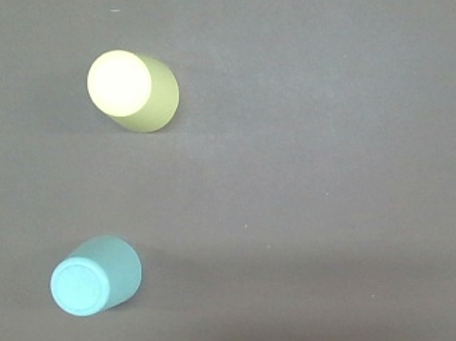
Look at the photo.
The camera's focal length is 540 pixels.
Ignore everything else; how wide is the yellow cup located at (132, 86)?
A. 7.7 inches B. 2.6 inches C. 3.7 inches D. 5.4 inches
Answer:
B.
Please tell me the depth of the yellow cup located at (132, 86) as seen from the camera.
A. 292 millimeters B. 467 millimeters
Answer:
B.
